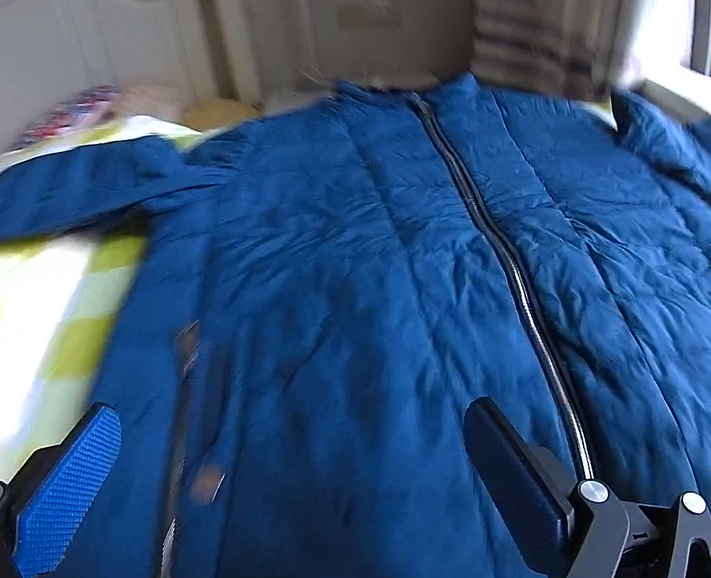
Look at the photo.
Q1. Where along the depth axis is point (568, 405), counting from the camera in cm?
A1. ~15.9 centimeters

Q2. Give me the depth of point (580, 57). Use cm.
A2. ~64.8 centimeters

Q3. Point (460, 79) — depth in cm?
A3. ~46.1 centimeters

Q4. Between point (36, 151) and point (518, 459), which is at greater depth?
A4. point (36, 151)

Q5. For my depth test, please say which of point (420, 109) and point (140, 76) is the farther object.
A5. point (140, 76)

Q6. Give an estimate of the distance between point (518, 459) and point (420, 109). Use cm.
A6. ~41.5 centimeters

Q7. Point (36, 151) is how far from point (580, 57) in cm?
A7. ~95.5 centimeters

